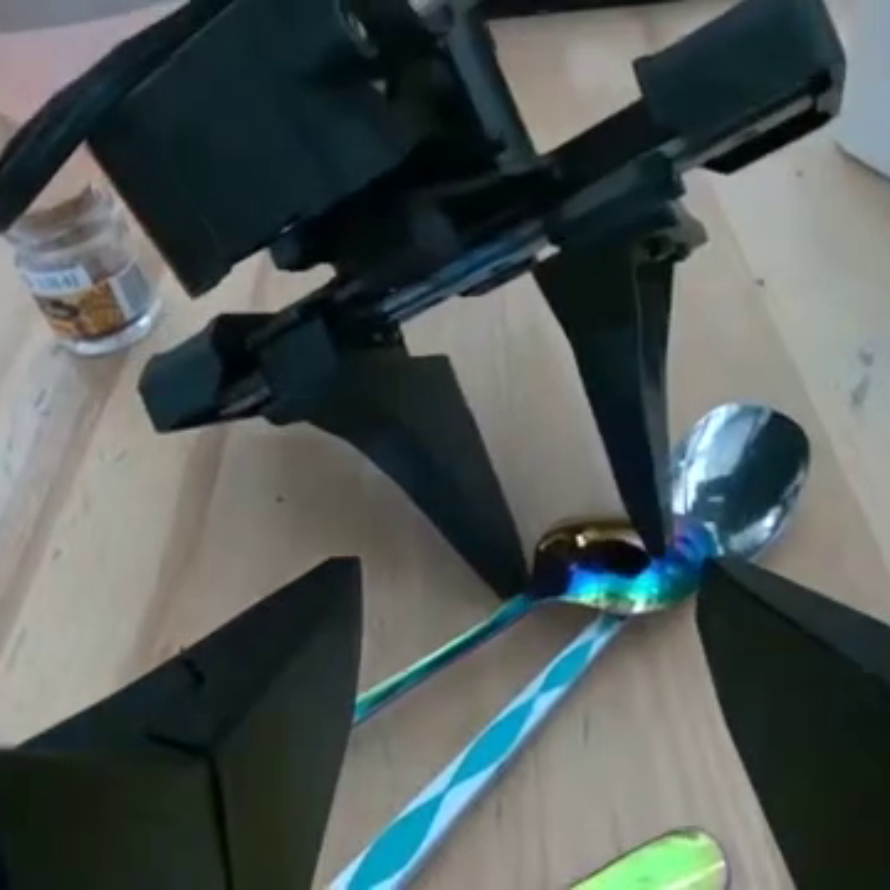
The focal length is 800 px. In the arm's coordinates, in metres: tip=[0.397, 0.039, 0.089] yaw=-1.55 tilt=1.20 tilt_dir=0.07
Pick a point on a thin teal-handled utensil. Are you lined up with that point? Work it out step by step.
Thin teal-handled utensil: pixel (461, 777)
Spot straight below the gripper: (550, 840)
Error right in the image ≈ -0.018 m
Error up in the image ≈ 0.011 m
Image right, in the arm's axes = (cos(yaw), sin(yaw)) = (cos(-1.55), sin(-1.55)) = (0.021, -1.000)
Image up, in the arm's axes = (-sin(yaw), cos(yaw)) = (1.000, 0.021)
Move = error right × image right + error up × image up = -0.018 × (0.021, -1.000) + 0.011 × (1.000, 0.021) = (0.011, 0.018) m
Goal = tip + move = (0.397, 0.039) + (0.011, 0.018) = (0.408, 0.057) m
Length of the move = √(0.011² + 0.018²) = 0.021 m
Lined up (within 0.02 m)? 0.021 ≥ 0.02, so no
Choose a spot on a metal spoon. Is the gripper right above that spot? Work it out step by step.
Metal spoon: pixel (740, 458)
Spot straight below the gripper: (550, 840)
Error right in the image ≈ 0.058 m
Error up in the image ≈ 0.085 m
Image right, in the arm's axes = (cos(yaw), sin(yaw)) = (cos(-1.55), sin(-1.55)) = (0.021, -1.000)
Image up, in the arm's axes = (-sin(yaw), cos(yaw)) = (1.000, 0.021)
Move = error right × image right + error up × image up = 0.058 × (0.021, -1.000) + 0.085 × (1.000, 0.021) = (0.086, -0.056) m
Goal = tip + move = (0.397, 0.039) + (0.086, -0.056) = (0.483, -0.017) m
Length of the move = √(0.086² + (-0.056)²) = 0.103 m
Lined up (within 0.02 m)? 0.103 ≥ 0.02, so no
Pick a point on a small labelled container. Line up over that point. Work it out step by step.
Small labelled container: pixel (77, 250)
Spot straight below the gripper: (550, 840)
Error right in the image ≈ -0.144 m
Error up in the image ≈ 0.179 m
Image right, in the arm's axes = (cos(yaw), sin(yaw)) = (cos(-1.55), sin(-1.55)) = (0.021, -1.000)
Image up, in the arm's axes = (-sin(yaw), cos(yaw)) = (1.000, 0.021)
Move = error right × image right + error up × image up = -0.144 × (0.021, -1.000) + 0.179 × (1.000, 0.021) = (0.176, 0.148) m
Goal = tip + move = (0.397, 0.039) + (0.176, 0.148) = (0.573, 0.187) m
Length of the move = √(0.176² + 0.148²) = 0.230 m
Lined up to begin with (within 0.02 m)? 0.230 ≥ 0.02, so no
